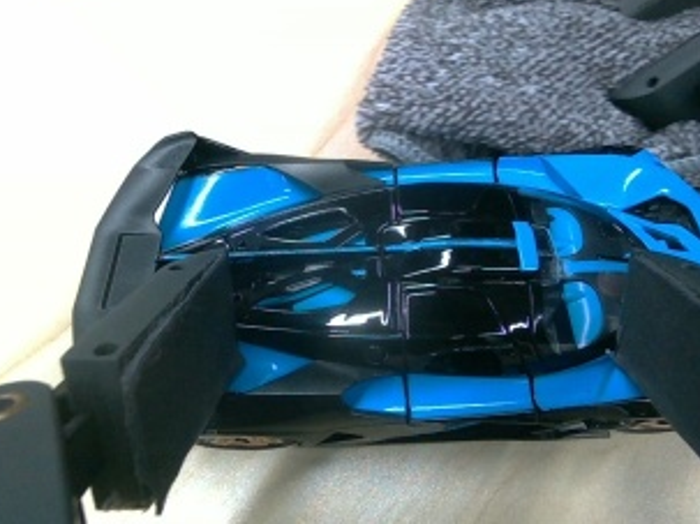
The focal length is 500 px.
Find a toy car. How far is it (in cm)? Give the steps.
Position in the image: (430, 275)
Endpoints: (464, 162), (464, 437)
Apparent span = 437 - 162 = 275 px
Actual span ≈ 5.7 cm
Depth = focal length * actual span / apparent span = 500 * 5.7 / 275 = 10.4 cm
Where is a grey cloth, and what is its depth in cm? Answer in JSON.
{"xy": [514, 47], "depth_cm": 13.7}
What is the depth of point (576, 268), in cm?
9.9
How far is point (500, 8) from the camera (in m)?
0.145
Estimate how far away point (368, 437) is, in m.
0.101
